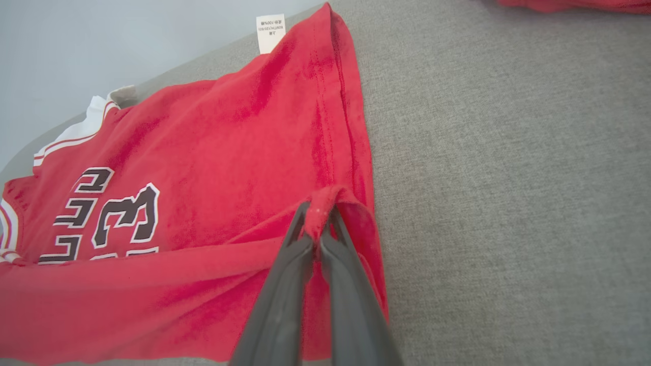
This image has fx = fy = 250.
Measured from the camera, the farther of the point at x=418, y=114 and the point at x=47, y=124 is the point at x=47, y=124.
Measured from the camera, the farther of the point at x=575, y=55 and the point at x=538, y=192 is the point at x=575, y=55.
Measured from the camera, the farther of the point at x=511, y=73 and the point at x=586, y=156 is the point at x=511, y=73.
Looking through the camera, the point at x=594, y=151 is about 117 millimeters away.
